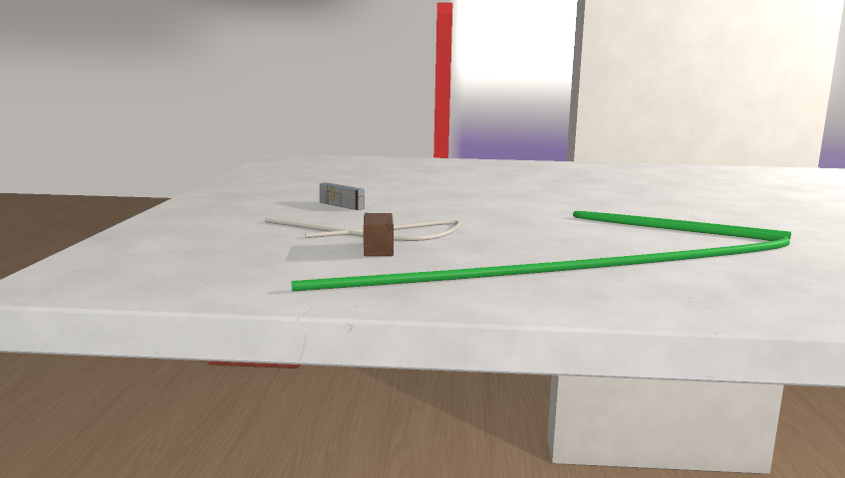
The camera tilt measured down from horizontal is 14 deg.
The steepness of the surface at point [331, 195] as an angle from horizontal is 90 deg.
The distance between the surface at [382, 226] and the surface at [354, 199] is 17.4cm.
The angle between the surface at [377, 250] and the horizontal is 87 deg.
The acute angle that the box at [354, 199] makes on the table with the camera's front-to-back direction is 51 deg.
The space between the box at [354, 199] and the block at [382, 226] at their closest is 12.6cm.
